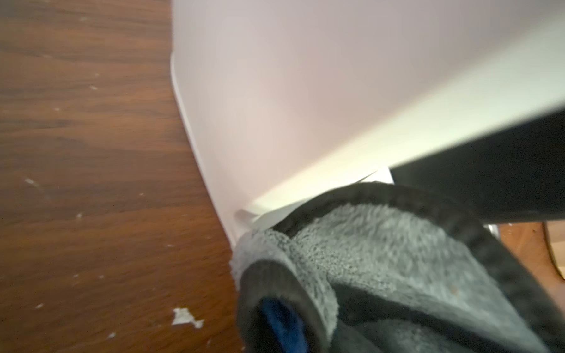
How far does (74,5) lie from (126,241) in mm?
115

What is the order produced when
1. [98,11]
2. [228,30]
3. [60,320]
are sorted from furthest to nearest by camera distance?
[98,11] > [60,320] > [228,30]

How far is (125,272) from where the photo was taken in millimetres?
101

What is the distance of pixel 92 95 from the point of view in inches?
4.29

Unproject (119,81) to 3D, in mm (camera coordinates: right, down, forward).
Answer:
(-85, -46, 115)

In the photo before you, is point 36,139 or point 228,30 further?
point 36,139

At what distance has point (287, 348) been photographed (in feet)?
0.195

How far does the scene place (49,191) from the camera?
0.095m

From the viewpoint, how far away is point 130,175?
109 mm

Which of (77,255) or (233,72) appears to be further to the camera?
(77,255)

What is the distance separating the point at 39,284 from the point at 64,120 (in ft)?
0.223

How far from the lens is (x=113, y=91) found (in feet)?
0.371

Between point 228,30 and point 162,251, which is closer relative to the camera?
point 228,30

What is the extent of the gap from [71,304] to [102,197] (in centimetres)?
4.4

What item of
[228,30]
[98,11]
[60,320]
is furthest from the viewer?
[98,11]

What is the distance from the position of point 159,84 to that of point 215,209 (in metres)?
0.073

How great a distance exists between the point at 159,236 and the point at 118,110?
0.211ft

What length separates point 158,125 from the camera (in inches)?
4.67

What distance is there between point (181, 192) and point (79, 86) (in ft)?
0.219

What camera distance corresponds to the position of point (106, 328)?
0.307 ft

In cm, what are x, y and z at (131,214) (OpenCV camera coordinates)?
(-7.5, 1.8, 10.6)

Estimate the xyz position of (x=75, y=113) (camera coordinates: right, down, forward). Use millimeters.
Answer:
(-99, -28, 105)

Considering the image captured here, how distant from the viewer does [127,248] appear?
103 mm
